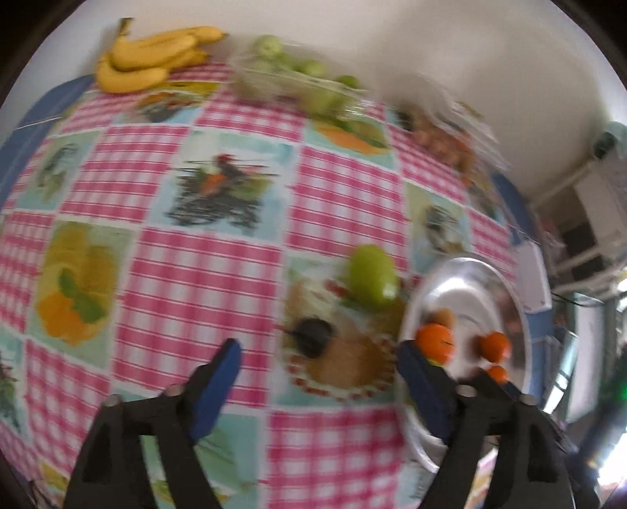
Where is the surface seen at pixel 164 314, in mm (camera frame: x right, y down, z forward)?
(-111, 28, 147)

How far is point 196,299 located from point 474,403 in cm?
17.4

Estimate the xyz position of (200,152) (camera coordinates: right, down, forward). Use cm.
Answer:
(-11.4, -12.0, 19.3)

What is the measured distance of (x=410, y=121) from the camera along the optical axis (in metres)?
0.31

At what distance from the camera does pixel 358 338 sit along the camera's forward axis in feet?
0.62

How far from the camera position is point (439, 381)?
0.08 meters

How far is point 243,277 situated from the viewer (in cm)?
17.4

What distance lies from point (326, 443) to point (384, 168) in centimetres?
28.6

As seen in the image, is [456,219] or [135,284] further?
[456,219]

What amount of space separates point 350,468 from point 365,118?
41.6 centimetres

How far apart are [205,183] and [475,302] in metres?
0.32

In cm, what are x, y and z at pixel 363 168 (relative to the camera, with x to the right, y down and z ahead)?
(5.2, -12.0, 24.7)

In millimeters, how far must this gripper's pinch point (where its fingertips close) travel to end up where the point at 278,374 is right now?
55

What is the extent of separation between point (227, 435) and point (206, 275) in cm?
11.8

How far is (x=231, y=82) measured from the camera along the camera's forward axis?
0.24 m

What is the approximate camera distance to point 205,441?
128 millimetres

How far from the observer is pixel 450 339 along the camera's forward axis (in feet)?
0.58

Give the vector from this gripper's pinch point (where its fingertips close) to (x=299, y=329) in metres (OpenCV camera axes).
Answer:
(-0.012, 0.002, 0.031)

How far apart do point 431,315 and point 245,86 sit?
32.0 cm

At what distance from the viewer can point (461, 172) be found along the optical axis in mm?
327

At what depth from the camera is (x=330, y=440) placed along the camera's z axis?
155 millimetres

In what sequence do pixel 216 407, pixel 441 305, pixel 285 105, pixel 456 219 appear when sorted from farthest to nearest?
pixel 456 219 > pixel 285 105 > pixel 441 305 > pixel 216 407

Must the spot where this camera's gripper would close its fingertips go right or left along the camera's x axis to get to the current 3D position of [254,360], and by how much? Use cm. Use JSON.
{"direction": "left", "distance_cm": 4.4}

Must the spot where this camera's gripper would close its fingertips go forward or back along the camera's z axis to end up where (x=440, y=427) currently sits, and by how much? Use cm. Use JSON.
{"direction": "back", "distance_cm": 6.7}

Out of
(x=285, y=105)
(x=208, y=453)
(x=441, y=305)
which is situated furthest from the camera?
(x=285, y=105)

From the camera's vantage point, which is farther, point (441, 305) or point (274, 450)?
point (441, 305)

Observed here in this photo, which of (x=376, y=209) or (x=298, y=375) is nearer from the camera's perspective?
(x=298, y=375)
